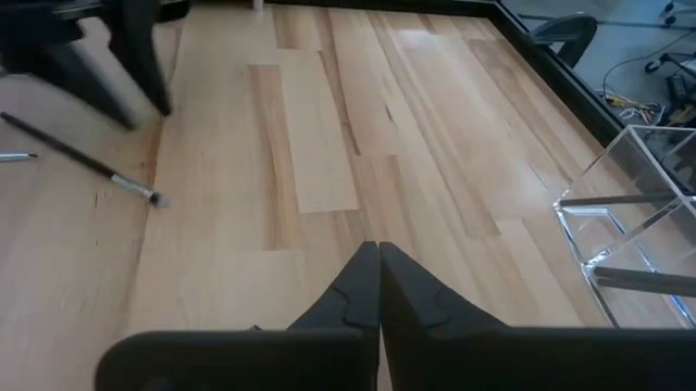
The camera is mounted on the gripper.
Looking at this photo, what's the depth of the point at (546,315) (inches)? Return JSON.
=> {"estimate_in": 8.3}
Not the pixel distance, the real one: how far is the point at (514,88) from the point at (545,241) (inches)? Return JSON.
=> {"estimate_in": 7.7}
Do you think the point at (98,26) or the point at (545,241) is closer to the camera? Return JSON.
=> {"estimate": "point at (545,241)"}
